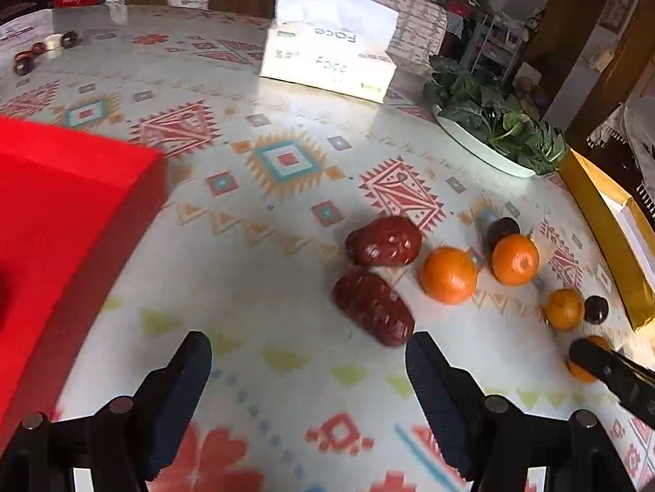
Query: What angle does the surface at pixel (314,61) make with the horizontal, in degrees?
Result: 87 deg.
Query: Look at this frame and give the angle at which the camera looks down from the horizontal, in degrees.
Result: 48 deg.
